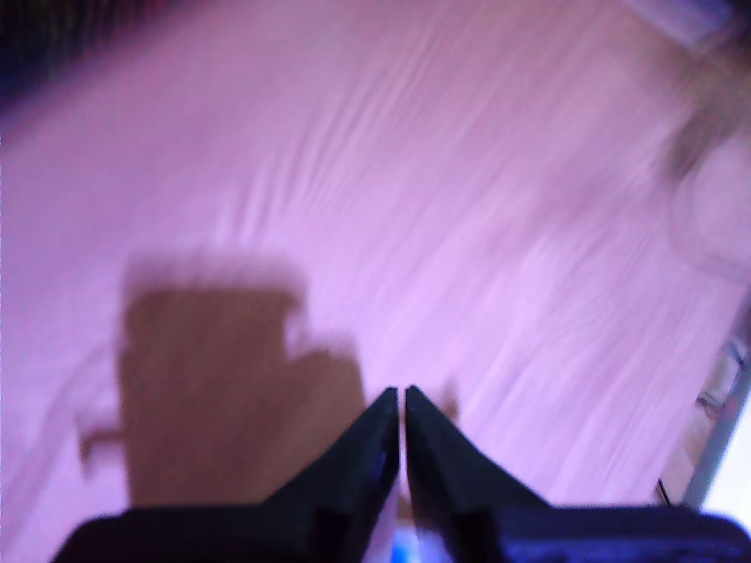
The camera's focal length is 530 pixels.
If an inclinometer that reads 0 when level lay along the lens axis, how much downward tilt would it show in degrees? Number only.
57

